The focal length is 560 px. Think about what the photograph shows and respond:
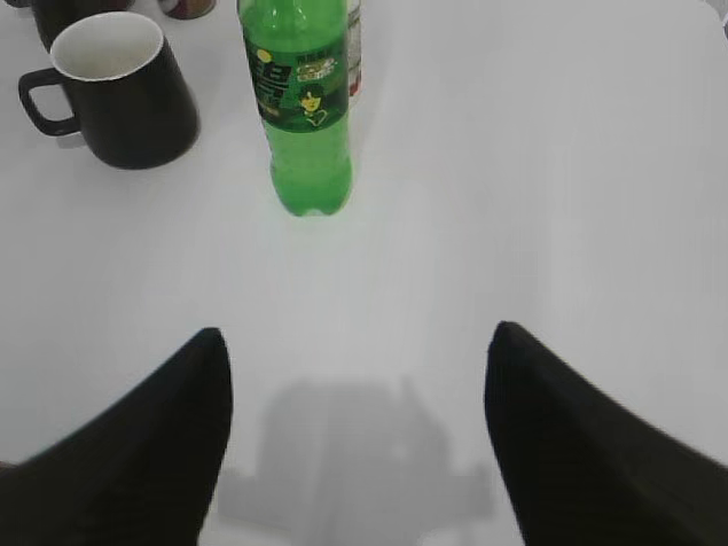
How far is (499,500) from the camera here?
0.911 feet

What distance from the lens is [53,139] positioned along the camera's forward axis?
1.394ft

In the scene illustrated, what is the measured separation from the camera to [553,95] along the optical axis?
0.448 meters

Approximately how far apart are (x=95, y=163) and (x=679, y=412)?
0.407m

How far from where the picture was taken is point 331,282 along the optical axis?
350 millimetres

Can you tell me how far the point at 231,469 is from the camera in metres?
0.287

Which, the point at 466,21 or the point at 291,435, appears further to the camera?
the point at 466,21

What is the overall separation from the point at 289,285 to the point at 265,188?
84mm

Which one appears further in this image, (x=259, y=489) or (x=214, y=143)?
(x=214, y=143)

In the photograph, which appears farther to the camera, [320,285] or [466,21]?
[466,21]

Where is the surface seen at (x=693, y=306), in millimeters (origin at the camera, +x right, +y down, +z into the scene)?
(196, 20, 337)

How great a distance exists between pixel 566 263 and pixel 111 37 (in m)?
0.327

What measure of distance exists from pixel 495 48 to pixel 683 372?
1.010ft

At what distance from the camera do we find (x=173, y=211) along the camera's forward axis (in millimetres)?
383

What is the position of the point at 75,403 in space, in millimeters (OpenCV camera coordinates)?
(-155, 70, 308)

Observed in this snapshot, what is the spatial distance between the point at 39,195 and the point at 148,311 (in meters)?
0.134

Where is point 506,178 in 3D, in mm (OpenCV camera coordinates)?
(101, -67, 398)

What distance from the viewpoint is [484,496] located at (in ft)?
0.915

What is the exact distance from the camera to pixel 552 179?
39.7cm

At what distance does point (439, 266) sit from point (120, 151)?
0.231 metres

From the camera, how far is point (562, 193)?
38.9 cm
